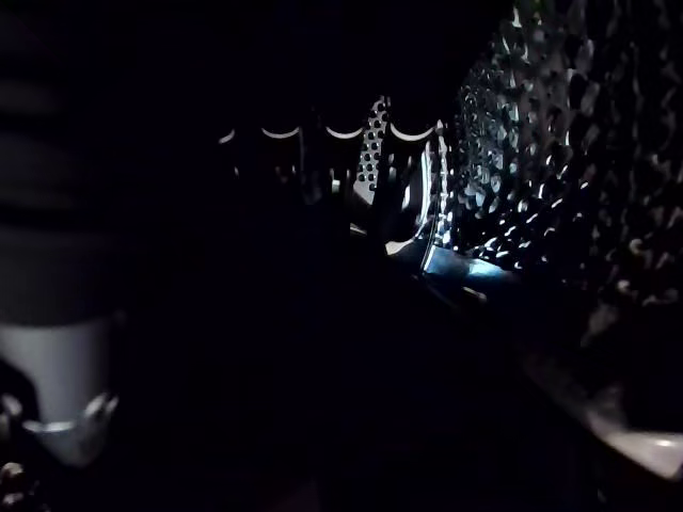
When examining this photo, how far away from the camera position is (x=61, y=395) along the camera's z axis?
76mm

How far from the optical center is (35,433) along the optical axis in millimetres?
79

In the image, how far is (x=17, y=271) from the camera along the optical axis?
6.2 centimetres

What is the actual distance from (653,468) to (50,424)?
0.453ft

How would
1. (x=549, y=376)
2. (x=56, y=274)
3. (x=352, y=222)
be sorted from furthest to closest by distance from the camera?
(x=352, y=222), (x=549, y=376), (x=56, y=274)

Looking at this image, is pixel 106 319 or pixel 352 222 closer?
pixel 106 319

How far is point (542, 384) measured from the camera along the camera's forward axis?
0.090m

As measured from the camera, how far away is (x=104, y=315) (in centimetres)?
7.5

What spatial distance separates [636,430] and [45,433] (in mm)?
137

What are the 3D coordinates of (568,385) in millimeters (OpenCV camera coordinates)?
(61, 29, 87)

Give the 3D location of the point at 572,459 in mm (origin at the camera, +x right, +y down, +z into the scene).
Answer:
(56, 43, 79)

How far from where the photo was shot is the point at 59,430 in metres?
0.079

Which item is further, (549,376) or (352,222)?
(352,222)

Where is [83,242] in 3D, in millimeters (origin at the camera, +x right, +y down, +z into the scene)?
(-48, -6, 64)

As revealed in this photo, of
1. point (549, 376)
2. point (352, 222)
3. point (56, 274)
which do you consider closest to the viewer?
point (56, 274)

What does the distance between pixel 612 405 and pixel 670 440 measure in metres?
0.018

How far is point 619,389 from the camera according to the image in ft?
0.269

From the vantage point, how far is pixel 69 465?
0.084 meters

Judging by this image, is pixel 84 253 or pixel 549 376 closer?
pixel 84 253

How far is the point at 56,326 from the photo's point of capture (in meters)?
0.070

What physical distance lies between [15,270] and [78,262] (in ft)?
0.033

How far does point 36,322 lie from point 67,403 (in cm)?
2.3
